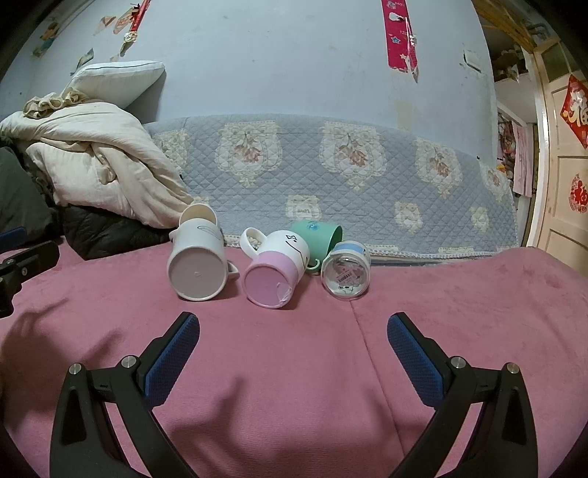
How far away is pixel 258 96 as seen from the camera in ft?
2.035

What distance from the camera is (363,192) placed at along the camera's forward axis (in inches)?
22.72

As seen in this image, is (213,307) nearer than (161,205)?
Yes

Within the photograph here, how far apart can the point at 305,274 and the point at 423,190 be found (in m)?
0.454

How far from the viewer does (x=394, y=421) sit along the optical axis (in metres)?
0.139

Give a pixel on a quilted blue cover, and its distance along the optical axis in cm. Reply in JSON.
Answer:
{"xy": [331, 184], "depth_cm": 58.0}

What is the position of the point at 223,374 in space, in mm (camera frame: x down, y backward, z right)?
(109, -166, -60)

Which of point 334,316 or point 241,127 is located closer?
point 334,316

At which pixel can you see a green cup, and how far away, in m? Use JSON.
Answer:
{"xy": [320, 239], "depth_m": 0.403}

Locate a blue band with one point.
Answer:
(351, 247)

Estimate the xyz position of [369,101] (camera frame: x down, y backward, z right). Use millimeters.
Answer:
(-487, -610, 253)

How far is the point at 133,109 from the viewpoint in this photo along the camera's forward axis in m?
0.612

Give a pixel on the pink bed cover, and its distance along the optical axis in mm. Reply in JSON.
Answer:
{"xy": [294, 368], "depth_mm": 189}

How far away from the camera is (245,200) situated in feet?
1.918

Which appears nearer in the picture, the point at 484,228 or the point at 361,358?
the point at 361,358

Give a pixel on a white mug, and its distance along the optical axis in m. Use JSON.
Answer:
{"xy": [197, 270], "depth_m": 0.245}

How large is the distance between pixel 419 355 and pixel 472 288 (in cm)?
40.9

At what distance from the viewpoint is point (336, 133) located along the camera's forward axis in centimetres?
57.0

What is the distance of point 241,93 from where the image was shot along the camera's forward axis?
2.024 ft

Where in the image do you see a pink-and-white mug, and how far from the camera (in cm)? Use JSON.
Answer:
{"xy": [274, 278], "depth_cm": 26.5}

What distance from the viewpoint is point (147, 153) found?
1.241ft

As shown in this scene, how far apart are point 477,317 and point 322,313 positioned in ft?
0.785

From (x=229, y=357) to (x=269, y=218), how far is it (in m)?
0.418
